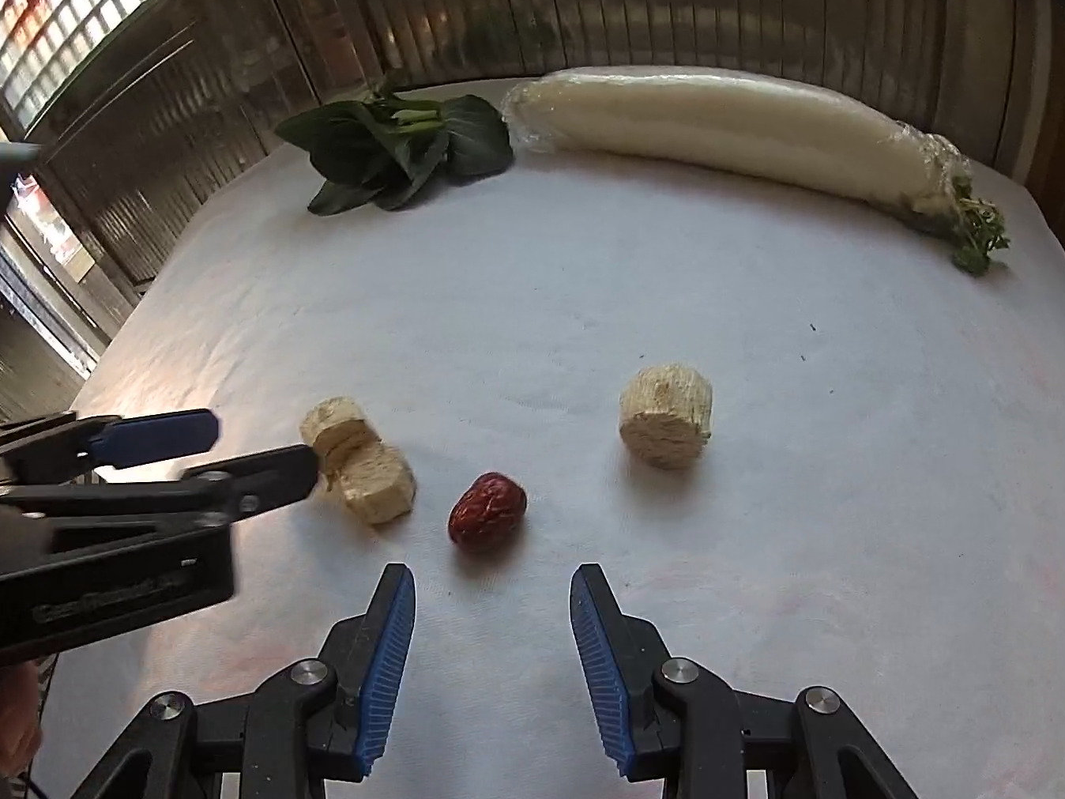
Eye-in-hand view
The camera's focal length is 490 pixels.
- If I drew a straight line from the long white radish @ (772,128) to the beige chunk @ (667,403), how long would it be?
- 0.210 meters
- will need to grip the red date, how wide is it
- 0.019 meters
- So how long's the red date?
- 0.027 meters
